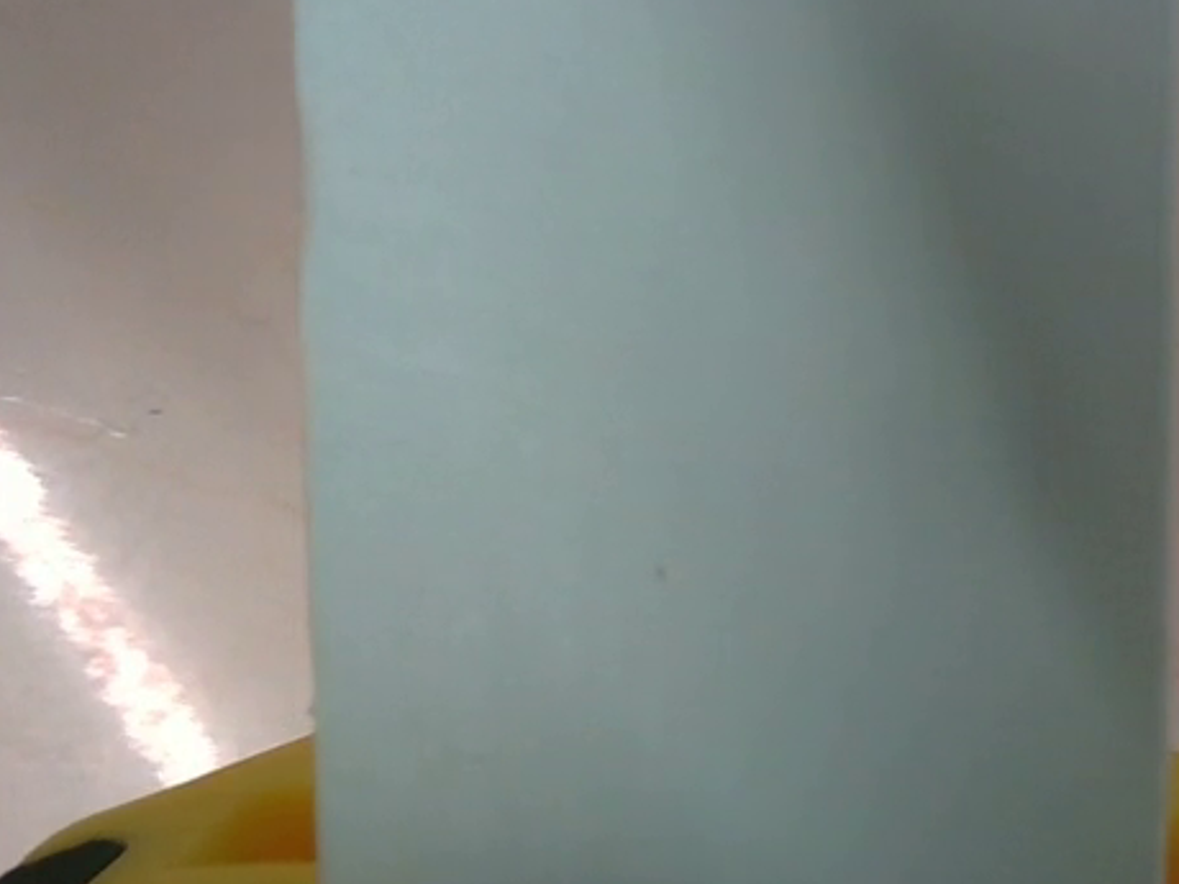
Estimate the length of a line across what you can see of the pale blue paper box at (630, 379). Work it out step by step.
Real size ≈ 4.3 cm
Opposite edges: (311, 379), (1167, 379)
Size in pixels = 1167 − 311 = 856 px
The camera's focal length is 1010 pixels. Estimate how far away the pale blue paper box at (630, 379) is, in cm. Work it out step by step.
Distance = focal length × real size ÷ size in pixels = 1010 × 4.3 ÷ 856 = 5.1 cm
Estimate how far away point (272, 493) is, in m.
0.14
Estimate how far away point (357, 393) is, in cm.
4.9
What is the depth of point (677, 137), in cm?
5.0
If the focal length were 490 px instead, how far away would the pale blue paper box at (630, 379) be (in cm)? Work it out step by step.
Distance = focal length × real size ÷ size in pixels = 490 × 4.3 ÷ 856 = 2.5 cm
